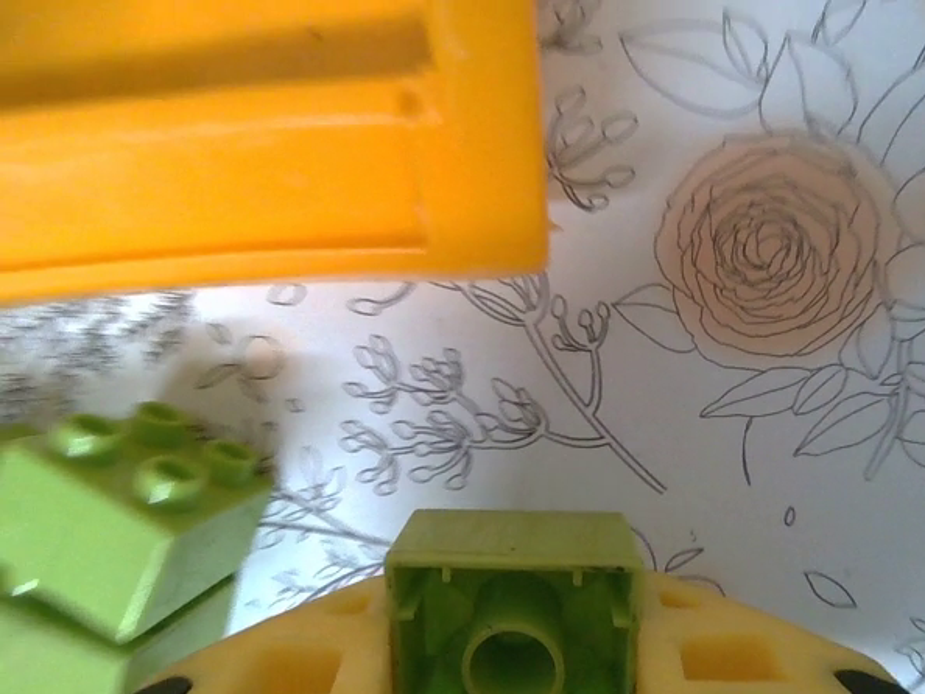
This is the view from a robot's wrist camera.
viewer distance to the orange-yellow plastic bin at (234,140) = 7.1cm.
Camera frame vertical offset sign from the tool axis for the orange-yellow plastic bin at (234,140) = Up.
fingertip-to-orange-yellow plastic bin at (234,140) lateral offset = Left 3.3cm.
